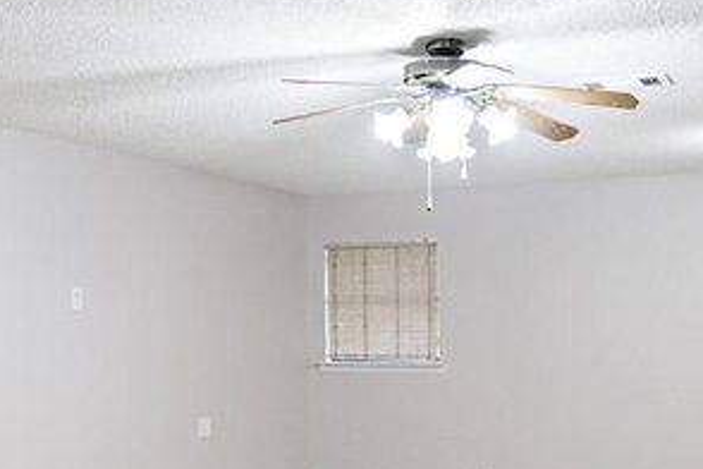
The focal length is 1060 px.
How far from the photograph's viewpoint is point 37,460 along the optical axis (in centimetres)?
522

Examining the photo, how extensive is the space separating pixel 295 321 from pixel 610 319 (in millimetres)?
2239

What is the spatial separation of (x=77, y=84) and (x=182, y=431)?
272cm

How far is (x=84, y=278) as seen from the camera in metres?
5.64

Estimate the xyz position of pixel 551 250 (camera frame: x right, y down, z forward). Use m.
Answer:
(1.35, 0.11, 7.20)

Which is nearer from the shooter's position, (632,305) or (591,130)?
(591,130)

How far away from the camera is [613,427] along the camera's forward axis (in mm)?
6926

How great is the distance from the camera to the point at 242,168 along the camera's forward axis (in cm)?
652

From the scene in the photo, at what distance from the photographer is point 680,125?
206 inches

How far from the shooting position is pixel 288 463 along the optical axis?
7.45 m

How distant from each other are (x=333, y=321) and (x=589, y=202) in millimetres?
2054

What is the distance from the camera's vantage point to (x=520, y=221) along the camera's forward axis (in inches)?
288

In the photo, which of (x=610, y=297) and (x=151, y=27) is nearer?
(x=151, y=27)

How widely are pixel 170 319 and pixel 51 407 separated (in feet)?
3.72

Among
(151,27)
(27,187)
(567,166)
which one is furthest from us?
(567,166)

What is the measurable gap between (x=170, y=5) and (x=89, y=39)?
0.50 m

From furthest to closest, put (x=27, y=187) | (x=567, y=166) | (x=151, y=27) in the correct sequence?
(x=567, y=166), (x=27, y=187), (x=151, y=27)

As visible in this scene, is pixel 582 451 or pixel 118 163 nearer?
pixel 118 163

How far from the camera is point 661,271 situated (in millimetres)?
6901

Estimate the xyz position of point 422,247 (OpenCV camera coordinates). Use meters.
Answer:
(0.50, 0.10, 7.60)

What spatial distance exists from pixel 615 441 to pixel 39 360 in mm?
3763

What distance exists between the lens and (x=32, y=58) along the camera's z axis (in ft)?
12.6

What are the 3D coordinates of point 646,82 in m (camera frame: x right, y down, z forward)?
(1.18, -0.60, 4.29)
